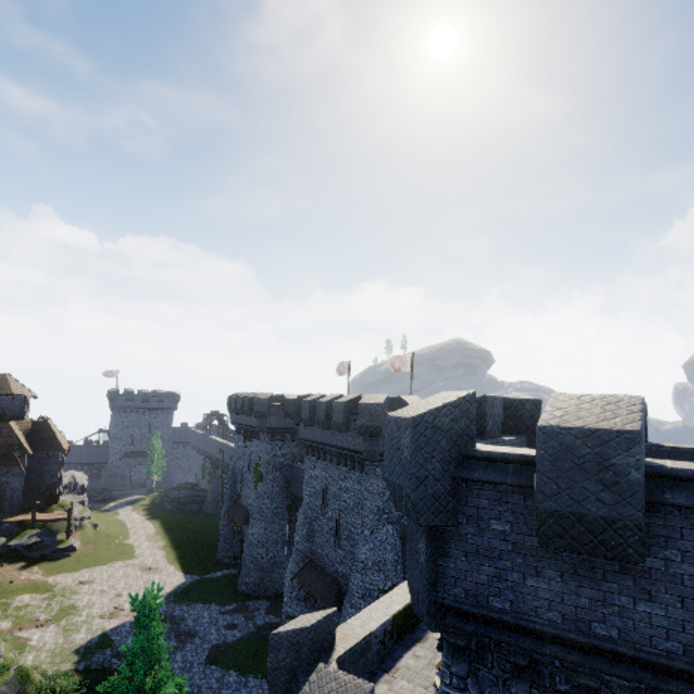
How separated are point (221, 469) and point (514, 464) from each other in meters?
67.1

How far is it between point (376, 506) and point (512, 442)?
16545mm

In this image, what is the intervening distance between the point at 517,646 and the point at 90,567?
160ft

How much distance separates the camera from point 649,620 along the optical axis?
6341 millimetres

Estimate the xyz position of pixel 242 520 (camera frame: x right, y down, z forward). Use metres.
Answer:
(-9.64, 16.35, 44.09)

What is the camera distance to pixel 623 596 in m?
6.55

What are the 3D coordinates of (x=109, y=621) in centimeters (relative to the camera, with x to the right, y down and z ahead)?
(-1717, 2013, 3440)

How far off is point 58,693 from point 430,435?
26.0 metres

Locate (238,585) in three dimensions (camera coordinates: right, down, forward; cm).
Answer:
(-970, 2166, 4235)

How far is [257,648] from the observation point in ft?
105

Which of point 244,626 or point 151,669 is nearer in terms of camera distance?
point 151,669

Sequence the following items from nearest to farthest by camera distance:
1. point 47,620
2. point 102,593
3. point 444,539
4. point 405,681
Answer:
point 444,539
point 405,681
point 47,620
point 102,593

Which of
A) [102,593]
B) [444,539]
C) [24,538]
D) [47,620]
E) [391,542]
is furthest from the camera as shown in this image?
[24,538]

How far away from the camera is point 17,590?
3881 centimetres

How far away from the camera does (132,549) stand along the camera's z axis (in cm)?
5048

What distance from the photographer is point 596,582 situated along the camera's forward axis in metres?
6.74

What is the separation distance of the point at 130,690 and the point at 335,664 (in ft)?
18.1

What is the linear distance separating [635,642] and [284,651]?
28.5 feet

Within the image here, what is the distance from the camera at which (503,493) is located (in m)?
7.60

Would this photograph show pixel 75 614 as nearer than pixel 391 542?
No

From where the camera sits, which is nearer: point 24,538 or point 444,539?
point 444,539

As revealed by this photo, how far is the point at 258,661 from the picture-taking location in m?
30.5

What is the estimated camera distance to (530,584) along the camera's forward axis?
7209mm
